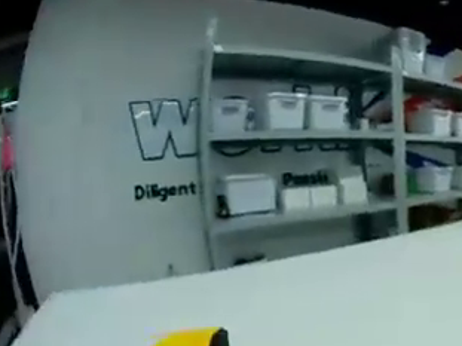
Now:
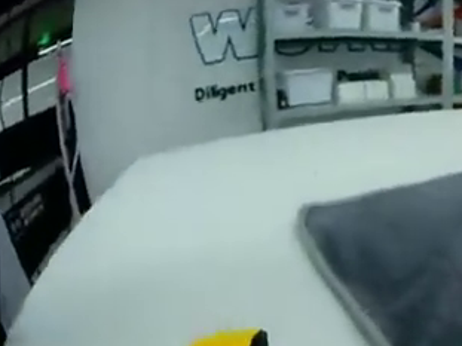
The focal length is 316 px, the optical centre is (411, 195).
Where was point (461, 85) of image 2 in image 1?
[416, 183]
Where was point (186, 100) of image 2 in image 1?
[126, 197]
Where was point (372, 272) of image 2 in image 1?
out of view
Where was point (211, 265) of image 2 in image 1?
out of view
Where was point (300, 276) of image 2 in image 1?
out of view
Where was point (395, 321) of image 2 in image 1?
out of view
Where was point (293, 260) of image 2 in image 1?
out of view
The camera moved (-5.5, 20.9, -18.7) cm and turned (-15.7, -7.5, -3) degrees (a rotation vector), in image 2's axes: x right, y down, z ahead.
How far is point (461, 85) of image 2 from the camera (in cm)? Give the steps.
In image 1: (416, 183)
Lens distortion: too large to triangulate
Depth by eye ≈ 323.4 cm
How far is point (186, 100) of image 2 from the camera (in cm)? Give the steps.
In image 1: (126, 197)
Lens distortion: too large to triangulate
Depth by eye ≈ 198.2 cm
